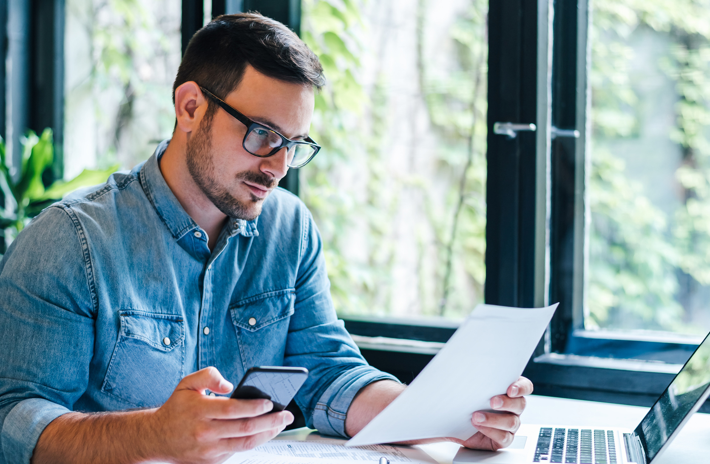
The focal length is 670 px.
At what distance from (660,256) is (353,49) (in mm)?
1035

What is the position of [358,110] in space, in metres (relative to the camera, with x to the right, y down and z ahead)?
(0.01, -0.36, 2.01)

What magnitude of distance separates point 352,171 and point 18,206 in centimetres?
121

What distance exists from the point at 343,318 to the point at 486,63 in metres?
0.82

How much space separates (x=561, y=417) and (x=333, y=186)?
39.8 inches

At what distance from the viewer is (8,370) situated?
1.01m

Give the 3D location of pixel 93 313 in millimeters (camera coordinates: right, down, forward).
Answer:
(-441, 137, 1123)

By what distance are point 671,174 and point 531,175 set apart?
0.33 m

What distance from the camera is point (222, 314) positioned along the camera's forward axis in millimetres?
1335

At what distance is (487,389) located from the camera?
1.00m

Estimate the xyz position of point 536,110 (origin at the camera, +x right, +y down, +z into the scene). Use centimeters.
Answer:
(44, -30, 163)

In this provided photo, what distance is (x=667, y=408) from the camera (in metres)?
1.06

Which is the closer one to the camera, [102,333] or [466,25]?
[102,333]

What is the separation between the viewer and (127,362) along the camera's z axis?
1.17 m

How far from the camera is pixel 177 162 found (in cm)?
134

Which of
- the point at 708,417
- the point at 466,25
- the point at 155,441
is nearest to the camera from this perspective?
the point at 155,441

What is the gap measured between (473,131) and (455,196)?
0.18 m

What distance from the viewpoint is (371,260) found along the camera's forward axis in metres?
2.00

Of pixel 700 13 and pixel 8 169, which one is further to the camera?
pixel 8 169

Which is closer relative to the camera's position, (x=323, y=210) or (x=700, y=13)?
(x=700, y=13)

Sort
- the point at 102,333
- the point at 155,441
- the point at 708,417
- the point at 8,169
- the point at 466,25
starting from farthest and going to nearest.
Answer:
the point at 8,169
the point at 466,25
the point at 708,417
the point at 102,333
the point at 155,441

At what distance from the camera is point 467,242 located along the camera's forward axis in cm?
183

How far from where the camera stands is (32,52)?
8.42ft
